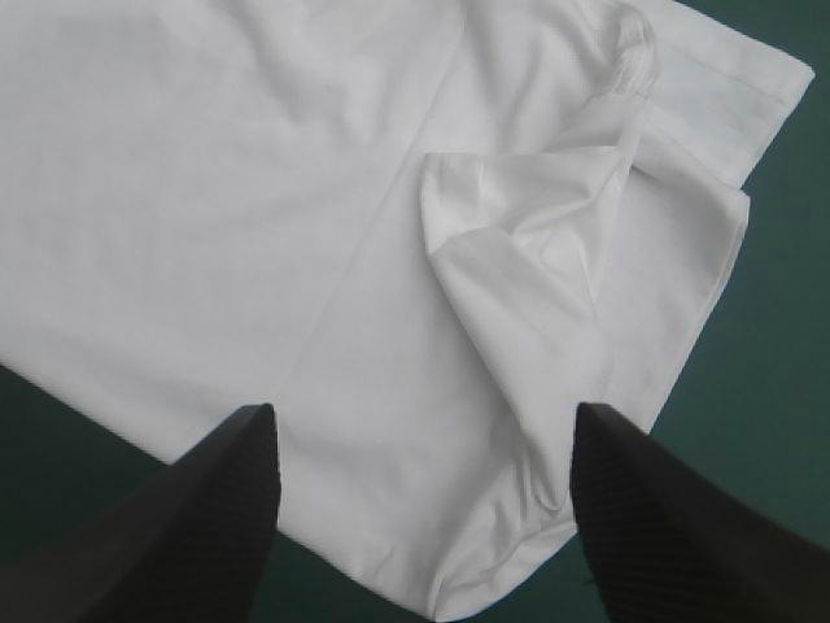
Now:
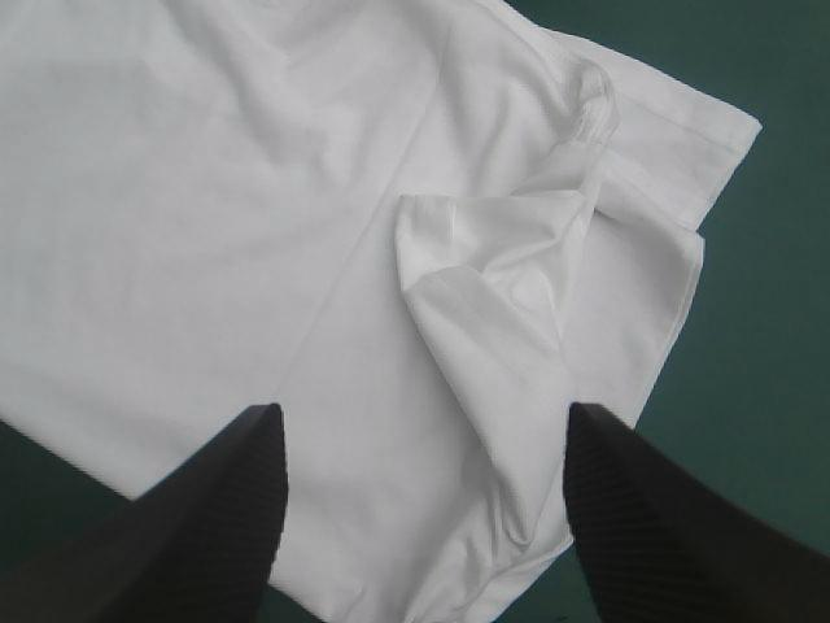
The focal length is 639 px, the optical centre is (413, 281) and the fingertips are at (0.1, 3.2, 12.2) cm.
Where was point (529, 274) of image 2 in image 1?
[561, 236]
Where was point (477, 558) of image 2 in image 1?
[507, 522]
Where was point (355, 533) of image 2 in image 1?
[383, 494]
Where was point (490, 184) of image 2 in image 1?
[521, 141]
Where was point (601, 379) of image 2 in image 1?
[636, 345]
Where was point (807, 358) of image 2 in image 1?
out of view
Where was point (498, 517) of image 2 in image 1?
[528, 482]
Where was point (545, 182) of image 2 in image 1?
[579, 137]
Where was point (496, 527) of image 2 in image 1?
[525, 492]
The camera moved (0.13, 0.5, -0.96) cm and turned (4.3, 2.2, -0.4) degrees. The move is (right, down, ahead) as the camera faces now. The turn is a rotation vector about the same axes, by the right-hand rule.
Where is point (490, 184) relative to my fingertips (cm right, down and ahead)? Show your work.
Same point in image 1: (521, 141)
Lens distortion: small
Without the rotation = (521, 141) rotated by (-4.3, -2.2, 0.4) degrees = (495, 192)
Disparity in y = 192 - 184 = 8 px, too small to triangulate
Depth ≈ 33.3 cm
Right of the camera = (x - centre x) · depth / focal length = (490 - 413) · 33.3 / 639 = 4.0 cm
Down from the camera = (y - centre y) · depth / focal length = (184 - 281) · 33.3 / 639 = -5.1 cm
From the fingertips = (right, down, depth) - fingertips = (4.0, -5.1, 33.3) - (0.1, 3.2, 12.2) = (3.9, -8.3, 21.1) cm
Between the fingers? no
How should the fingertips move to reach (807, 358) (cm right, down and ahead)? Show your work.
Same point in image 1: out of view, so can't triangulate
Depth ≈ 30.8 cm
Right of the camera ≈ 18.8 cm
Down from the camera ≈ 3.7 cm
From the fingertips = (right, down, depth) - fingertips = (18.8, 3.7, 30.8) - (0.1, 3.2, 12.2) = (18.7, 0.5, 18.6) cm
Between the fingers? no
